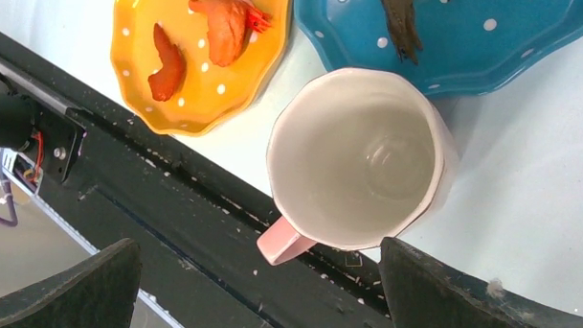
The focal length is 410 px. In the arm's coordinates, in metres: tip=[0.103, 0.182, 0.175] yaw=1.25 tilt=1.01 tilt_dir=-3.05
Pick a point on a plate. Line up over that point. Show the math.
Plate: at (518, 11)
Where the gripper would land: (320, 238)
Gap right in the picture ≈ 0.079 m
Gap up in the picture ≈ 0.126 m
Picture right, in the arm's axes = (cos(yaw), sin(yaw)) = (cos(1.25), sin(1.25)) = (0.315, 0.949)
Picture up, in the arm's axes = (-sin(yaw), cos(yaw)) = (-0.949, 0.315)
Move = gap right × picture right + gap up × picture up = 0.079 × (0.315, 0.949) + 0.126 × (-0.949, 0.315) = (-0.095, 0.115) m
Goal = tip + move = (0.103, 0.182) + (-0.095, 0.115) = (0.008, 0.297) m
Distance to move = √((-0.095)² + 0.115²) = 0.149 m
Lined up before the move (within 0.02 m)? 0.149 ≥ 0.02, so no
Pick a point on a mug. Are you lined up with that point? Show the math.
Mug: at (360, 155)
Where the gripper would land: (320, 238)
Gap right in the picture ≈ -0.009 m, ignoring height (the point only appears right of the landing spot because of the viewpoint)
Gap up in the picture ≈ 0.046 m
Picture right, in the arm's axes = (cos(yaw), sin(yaw)) = (cos(1.25), sin(1.25)) = (0.315, 0.949)
Picture up, in the arm's axes = (-sin(yaw), cos(yaw)) = (-0.949, 0.315)
Move = gap right × picture right + gap up × picture up = -0.009 × (0.315, 0.949) + 0.046 × (-0.949, 0.315) = (-0.046, 0.006) m
Goal = tip + move = (0.103, 0.182) + (-0.046, 0.006) = (0.057, 0.188) m
Distance to move = √((-0.046)² + 0.006²) = 0.046 m
Lined up (within 0.02 m)? 0.046 ≥ 0.02, so no
